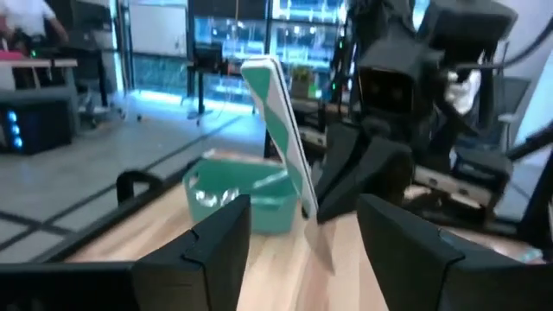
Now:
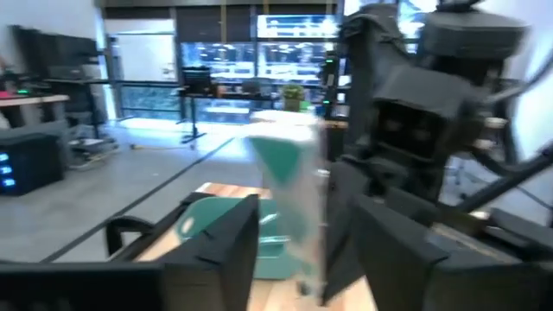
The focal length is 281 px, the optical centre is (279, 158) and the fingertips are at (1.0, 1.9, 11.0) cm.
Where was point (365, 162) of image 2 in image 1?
[359, 125]
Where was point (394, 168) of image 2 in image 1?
[378, 124]
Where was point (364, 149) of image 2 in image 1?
[356, 113]
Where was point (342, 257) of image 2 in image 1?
[333, 191]
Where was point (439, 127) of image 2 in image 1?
[410, 87]
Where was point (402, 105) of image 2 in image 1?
[380, 71]
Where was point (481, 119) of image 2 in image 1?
[445, 78]
